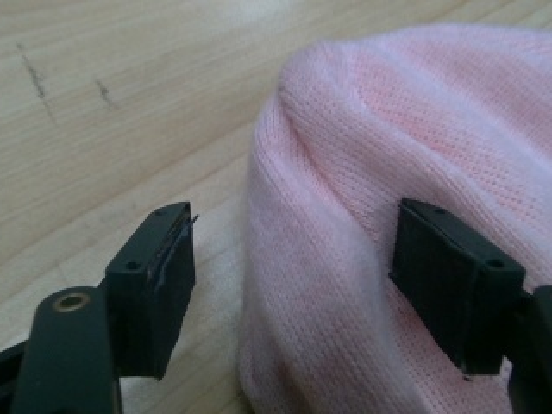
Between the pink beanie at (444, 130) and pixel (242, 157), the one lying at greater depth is pixel (242, 157).
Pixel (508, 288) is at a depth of 6.9 cm.
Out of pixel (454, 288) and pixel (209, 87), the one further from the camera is pixel (209, 87).
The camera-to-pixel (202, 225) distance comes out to 12.7 cm.
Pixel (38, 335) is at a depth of 5.5 cm.
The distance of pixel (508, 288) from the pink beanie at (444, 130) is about 5.2 cm.
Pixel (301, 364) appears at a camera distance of 8.0 cm.
